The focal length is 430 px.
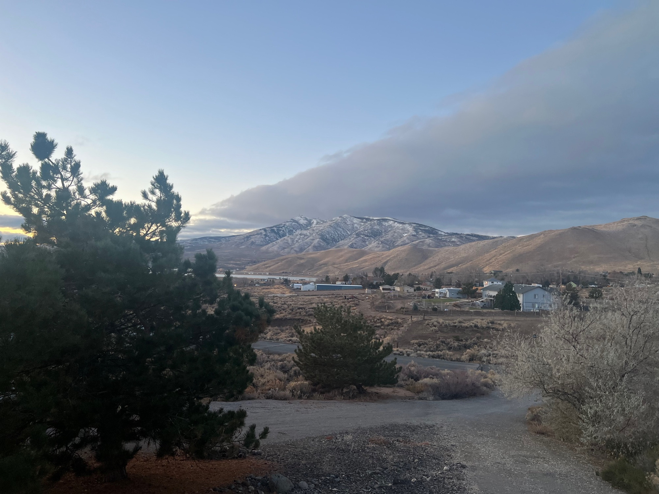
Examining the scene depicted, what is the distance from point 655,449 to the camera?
991 cm

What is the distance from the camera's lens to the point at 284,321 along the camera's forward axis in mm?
49406

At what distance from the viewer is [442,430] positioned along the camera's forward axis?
520 inches

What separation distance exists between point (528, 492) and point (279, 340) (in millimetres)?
32683

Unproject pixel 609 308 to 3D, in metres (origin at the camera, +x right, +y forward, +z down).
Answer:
(8.54, 13.07, 1.88)

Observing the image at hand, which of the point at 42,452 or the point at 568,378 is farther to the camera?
the point at 568,378

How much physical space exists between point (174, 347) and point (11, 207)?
3.34m

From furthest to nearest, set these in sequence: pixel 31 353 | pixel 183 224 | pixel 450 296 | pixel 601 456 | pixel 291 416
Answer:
1. pixel 450 296
2. pixel 291 416
3. pixel 601 456
4. pixel 183 224
5. pixel 31 353

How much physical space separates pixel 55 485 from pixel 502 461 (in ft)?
30.8

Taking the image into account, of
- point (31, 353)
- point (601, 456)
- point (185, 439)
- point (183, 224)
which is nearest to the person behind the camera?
point (31, 353)

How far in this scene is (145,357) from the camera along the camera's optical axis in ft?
20.4

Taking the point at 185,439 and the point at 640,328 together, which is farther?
the point at 640,328

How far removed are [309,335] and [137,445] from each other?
44.3 feet

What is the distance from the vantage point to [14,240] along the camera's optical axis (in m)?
4.61

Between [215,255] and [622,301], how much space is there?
459 inches

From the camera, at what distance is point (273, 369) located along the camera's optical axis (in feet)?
74.8

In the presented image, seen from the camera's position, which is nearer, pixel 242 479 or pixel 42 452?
pixel 42 452

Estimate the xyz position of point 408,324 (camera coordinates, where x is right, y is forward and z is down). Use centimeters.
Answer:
(843, 4597, 829)

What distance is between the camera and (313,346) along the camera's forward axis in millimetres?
19141

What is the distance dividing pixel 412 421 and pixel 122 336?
10754 millimetres

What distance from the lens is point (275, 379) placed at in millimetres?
20266

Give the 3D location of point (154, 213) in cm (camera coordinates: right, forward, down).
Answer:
(-312, 764, -59)

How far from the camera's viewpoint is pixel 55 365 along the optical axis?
5.59m
